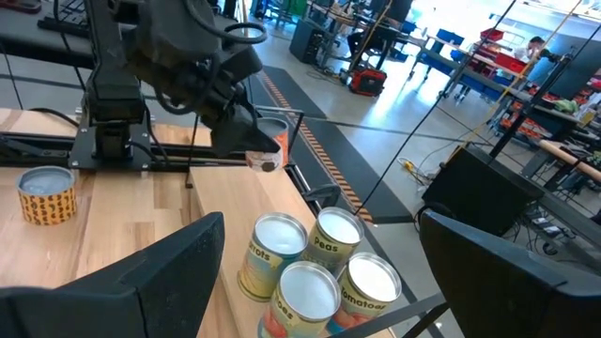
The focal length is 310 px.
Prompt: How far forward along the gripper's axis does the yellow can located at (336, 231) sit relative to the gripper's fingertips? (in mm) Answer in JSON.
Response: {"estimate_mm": 260}

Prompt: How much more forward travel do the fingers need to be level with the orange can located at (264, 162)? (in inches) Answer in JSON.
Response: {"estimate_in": 12.2}

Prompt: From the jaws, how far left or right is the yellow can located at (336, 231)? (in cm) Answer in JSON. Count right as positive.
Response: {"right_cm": 4.1}

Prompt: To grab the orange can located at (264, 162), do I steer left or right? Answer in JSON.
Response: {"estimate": "left"}

